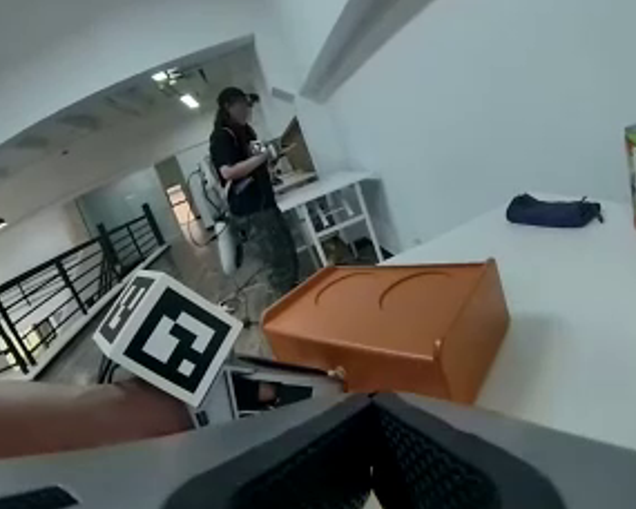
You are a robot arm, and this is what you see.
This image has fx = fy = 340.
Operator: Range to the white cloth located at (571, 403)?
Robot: I'd need a view that shows the white cloth, and this one doesn't.
